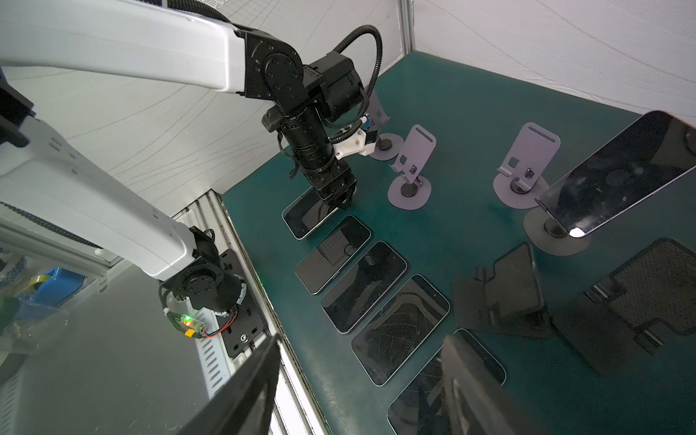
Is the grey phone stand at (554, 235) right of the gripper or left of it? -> Right.
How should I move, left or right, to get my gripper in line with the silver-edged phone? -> Left.
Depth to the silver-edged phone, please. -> Approximately 0.520 metres.
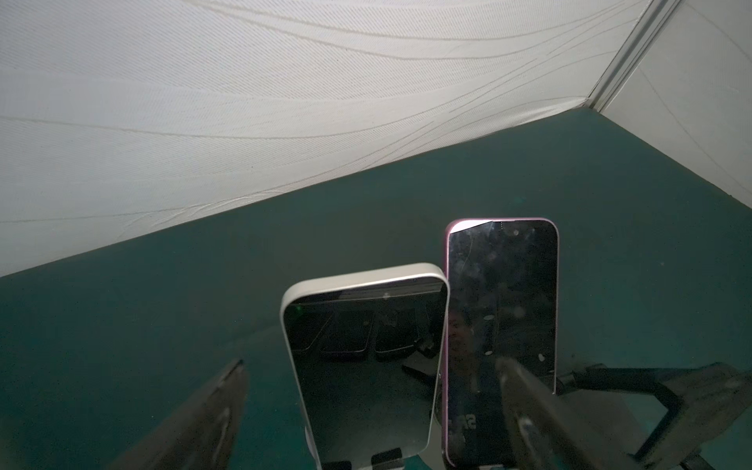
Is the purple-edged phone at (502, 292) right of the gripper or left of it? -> Right.
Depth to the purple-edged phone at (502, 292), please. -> Approximately 0.159 metres.
